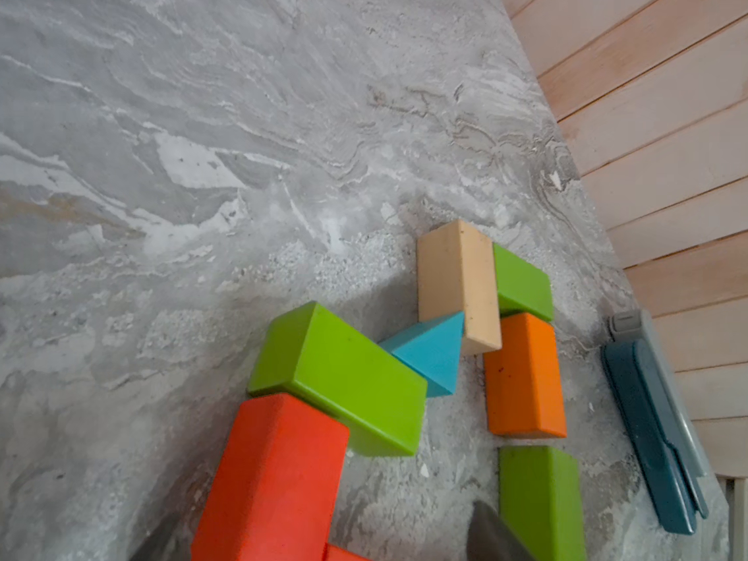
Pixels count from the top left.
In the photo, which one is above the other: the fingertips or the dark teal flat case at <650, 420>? In the photo, the dark teal flat case at <650, 420> is above the fingertips.
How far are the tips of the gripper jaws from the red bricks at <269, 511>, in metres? 0.031 metres.
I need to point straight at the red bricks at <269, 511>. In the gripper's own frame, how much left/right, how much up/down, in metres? Aligning the claw with the red bricks at <269, 511> in the gripper frame takes 0.016 metres to the left and 0.020 metres down.
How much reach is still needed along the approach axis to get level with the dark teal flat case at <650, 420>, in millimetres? 195 millimetres along the approach axis.
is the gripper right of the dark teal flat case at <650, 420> no
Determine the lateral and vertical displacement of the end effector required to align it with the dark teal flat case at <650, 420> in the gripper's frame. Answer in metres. The gripper should go 0.250 metres to the right and 0.162 metres down.
